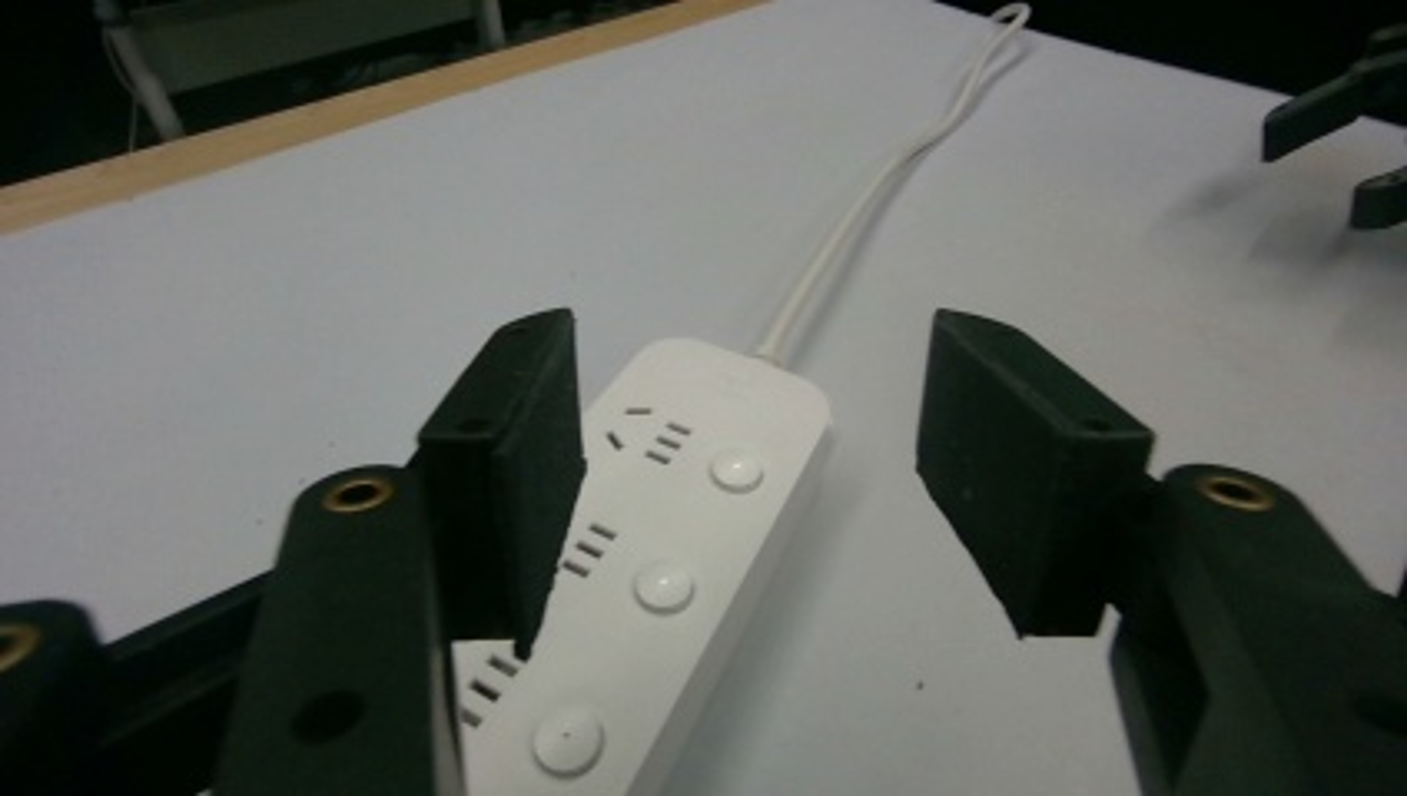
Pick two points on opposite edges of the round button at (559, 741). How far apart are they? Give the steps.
Real span ≈ 1.4 cm
Opposite edges: (535, 741), (602, 741)
Apparent span = 602 − 535 = 67 px
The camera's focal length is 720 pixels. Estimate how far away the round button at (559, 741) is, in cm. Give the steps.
Depth = focal length × real span / apparent span = 720 × 1.4 / 67 = 15.0 cm
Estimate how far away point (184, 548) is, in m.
0.22
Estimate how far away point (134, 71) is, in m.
1.23
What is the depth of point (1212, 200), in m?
0.39
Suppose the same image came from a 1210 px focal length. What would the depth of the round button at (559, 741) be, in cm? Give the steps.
Depth = focal length × real span / apparent span = 1210 × 1.4 / 67 = 25.3 cm
